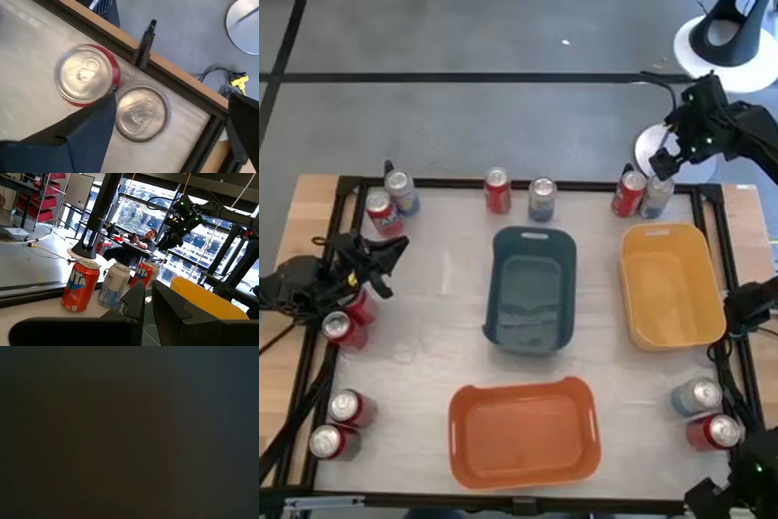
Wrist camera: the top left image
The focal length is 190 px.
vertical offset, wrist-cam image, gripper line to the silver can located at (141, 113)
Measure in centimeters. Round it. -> down: 11 cm
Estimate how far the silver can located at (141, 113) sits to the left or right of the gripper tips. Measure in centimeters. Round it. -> left: 3 cm
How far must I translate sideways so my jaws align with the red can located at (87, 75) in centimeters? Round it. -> left: 7 cm
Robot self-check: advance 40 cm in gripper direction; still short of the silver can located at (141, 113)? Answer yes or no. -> no
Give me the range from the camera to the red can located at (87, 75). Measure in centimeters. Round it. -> 18 cm
